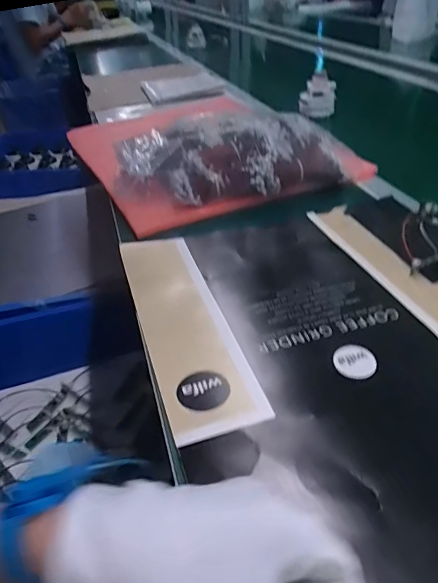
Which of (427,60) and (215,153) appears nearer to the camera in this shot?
(215,153)

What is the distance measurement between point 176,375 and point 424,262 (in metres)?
0.279

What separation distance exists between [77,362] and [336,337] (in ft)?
1.828

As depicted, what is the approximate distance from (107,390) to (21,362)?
0.159m

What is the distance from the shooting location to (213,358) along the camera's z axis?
15.63 inches

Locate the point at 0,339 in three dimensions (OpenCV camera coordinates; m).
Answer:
(-0.367, 0.081, 0.790)

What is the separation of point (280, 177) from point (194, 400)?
382 millimetres

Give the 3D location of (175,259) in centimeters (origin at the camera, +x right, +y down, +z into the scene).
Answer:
(-4.8, -3.6, 51.6)

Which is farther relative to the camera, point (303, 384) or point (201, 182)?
point (201, 182)

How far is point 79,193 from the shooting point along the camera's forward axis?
3.771 feet

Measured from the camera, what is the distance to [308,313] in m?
0.437

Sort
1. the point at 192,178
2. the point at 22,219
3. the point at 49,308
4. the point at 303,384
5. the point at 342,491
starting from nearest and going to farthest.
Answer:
the point at 342,491 < the point at 303,384 < the point at 192,178 < the point at 49,308 < the point at 22,219

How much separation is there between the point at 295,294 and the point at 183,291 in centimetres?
11.2

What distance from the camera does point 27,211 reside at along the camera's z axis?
1.087m

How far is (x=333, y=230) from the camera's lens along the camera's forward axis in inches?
23.03

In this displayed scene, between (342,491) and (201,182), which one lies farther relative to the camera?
(201,182)

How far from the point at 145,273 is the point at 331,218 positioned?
257 millimetres

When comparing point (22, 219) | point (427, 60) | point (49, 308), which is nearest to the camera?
point (49, 308)

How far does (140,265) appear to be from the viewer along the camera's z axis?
1.689ft

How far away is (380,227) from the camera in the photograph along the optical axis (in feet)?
2.080

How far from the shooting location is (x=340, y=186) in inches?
26.57

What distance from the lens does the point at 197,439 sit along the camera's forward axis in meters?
0.334

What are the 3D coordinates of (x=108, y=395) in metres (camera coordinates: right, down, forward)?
(-0.190, 0.177, 0.801)
